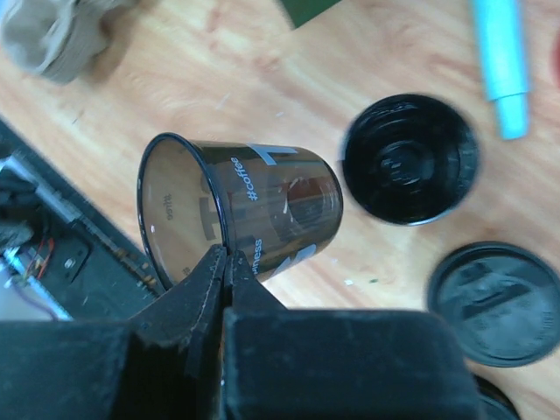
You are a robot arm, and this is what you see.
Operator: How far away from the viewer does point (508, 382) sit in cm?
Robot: It's 37.1 centimetres away.
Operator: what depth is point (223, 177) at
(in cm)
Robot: The depth is 15.0 centimetres.
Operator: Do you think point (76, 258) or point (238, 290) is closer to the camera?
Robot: It looks like point (238, 290) is nearer.
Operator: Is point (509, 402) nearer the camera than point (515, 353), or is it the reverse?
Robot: Looks like point (515, 353).
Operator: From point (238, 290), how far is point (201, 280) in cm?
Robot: Best guess: 1.3 centimetres.
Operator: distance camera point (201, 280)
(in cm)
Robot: The camera is 10.3 centimetres from point (201, 280).
